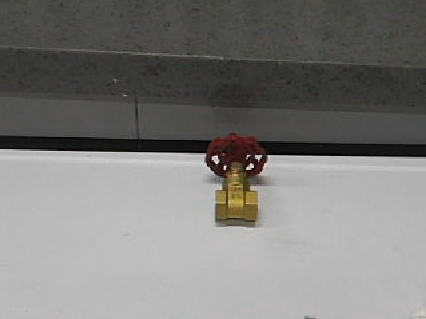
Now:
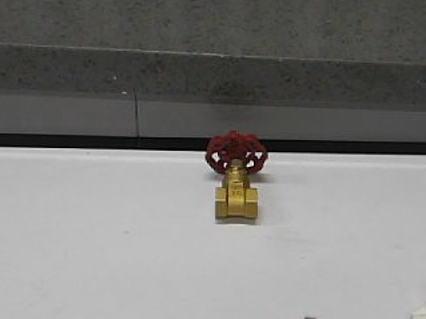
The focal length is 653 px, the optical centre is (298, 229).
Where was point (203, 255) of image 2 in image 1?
[203, 257]
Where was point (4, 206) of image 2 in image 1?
[4, 208]
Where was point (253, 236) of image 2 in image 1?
[252, 239]
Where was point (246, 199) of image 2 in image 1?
[246, 201]
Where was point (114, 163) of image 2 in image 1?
[114, 165]
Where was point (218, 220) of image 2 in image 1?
[218, 223]
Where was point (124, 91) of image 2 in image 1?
[125, 94]
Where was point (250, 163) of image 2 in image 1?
[250, 166]
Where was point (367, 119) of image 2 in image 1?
[367, 121]
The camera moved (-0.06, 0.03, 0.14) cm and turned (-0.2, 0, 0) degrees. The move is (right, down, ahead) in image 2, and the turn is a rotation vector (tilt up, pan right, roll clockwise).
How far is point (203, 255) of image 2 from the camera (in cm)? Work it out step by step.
Same point in image 1: (203, 257)
Lens distortion: small
Corrected for the turn = (203, 257) rotated by (0.2, 0, 0) degrees = (203, 255)
Shift in x = 203 - 203 = 0 px, too small to triangulate
Depth ~ 49.6 cm
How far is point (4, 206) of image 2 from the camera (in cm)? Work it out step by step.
Same point in image 1: (4, 208)
Lens distortion: small
Corrected for the turn = (4, 208) rotated by (0.2, 0, 0) degrees = (4, 206)
Shift in x = 4 - 4 = 0 px, too small to triangulate
Depth ~ 52.1 cm
